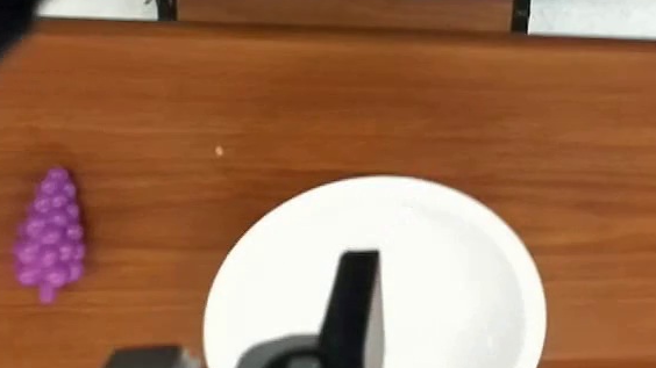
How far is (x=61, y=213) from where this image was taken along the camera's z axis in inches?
21.37

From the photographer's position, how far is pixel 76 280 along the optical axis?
0.58m

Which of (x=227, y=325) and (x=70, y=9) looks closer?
(x=227, y=325)

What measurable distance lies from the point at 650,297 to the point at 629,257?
0.126 feet

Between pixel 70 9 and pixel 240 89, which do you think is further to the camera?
pixel 70 9

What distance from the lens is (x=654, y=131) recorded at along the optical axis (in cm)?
54.1

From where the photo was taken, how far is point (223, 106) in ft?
1.78

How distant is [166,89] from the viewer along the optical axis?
0.54 meters

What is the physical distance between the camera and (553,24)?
49.34 inches

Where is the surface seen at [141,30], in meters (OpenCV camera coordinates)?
(-0.108, -0.091, 0.529)

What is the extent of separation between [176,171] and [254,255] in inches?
3.24

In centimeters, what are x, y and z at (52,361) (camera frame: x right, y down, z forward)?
(-18.0, 11.9, 60.8)

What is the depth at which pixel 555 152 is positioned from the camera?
0.55 meters

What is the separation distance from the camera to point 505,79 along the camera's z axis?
53.1 cm

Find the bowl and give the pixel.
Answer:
(444, 284)

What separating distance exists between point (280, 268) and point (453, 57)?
0.17 meters

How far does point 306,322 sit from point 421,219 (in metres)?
0.11
